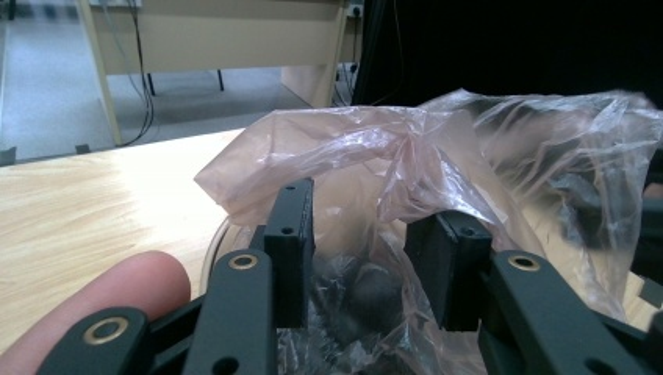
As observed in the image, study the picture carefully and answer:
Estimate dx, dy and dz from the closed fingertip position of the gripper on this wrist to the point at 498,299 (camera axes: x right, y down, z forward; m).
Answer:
(0.022, 0.014, -0.049)

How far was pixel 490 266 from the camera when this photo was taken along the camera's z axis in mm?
73

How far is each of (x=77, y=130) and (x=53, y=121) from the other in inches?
5.73

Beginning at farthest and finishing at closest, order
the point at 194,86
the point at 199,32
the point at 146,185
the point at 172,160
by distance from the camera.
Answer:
the point at 194,86
the point at 199,32
the point at 172,160
the point at 146,185

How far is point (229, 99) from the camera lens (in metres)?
2.101

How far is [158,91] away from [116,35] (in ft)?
2.490

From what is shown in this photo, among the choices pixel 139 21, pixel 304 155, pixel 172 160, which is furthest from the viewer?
pixel 139 21

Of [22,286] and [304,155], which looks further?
[22,286]

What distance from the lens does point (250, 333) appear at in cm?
5.0

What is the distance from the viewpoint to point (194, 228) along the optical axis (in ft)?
1.201

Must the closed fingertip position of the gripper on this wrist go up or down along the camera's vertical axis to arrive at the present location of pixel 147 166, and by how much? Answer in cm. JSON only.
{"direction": "up", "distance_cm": 3.5}

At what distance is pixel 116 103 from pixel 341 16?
4.237 ft

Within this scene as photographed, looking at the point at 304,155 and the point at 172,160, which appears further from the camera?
the point at 172,160

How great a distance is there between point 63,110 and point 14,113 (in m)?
0.184

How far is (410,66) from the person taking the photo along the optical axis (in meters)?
1.446

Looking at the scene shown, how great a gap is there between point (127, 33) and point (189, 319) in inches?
62.80

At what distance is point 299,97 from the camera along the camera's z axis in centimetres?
229.9

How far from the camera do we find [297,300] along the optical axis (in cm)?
7.7

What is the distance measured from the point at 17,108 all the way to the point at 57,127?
0.271 meters

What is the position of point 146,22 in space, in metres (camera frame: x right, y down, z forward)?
(-0.730, -0.651, 1.325)

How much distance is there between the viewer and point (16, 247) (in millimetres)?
313

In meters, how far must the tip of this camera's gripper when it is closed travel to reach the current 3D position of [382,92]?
1.521

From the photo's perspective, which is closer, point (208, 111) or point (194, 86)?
point (208, 111)

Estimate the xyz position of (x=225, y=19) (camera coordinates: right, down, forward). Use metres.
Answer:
(-0.463, -0.738, 1.478)

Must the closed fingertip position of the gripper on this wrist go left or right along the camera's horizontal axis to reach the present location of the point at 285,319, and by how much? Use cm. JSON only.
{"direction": "left", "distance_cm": 2.0}

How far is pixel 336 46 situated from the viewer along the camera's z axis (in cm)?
185.1

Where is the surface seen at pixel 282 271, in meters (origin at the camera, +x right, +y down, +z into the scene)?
(-0.011, 0.018, 0.075)
